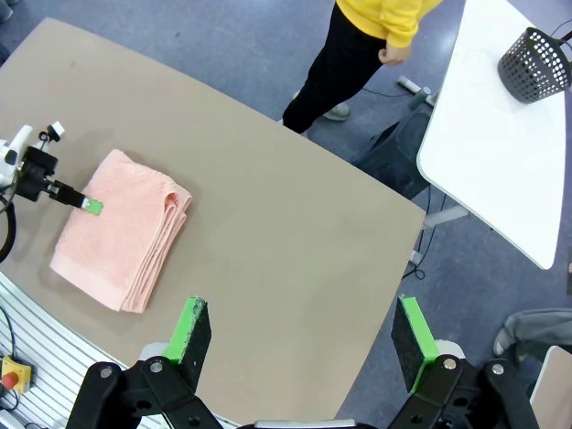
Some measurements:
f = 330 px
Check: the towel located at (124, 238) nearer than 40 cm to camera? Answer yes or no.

No

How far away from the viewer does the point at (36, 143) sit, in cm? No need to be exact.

About 60 cm

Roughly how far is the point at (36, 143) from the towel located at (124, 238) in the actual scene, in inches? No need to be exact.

About 14 in

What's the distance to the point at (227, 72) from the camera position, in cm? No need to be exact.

About 166 cm

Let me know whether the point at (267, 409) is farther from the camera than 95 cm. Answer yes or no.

No

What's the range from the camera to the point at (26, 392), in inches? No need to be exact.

About 23 in

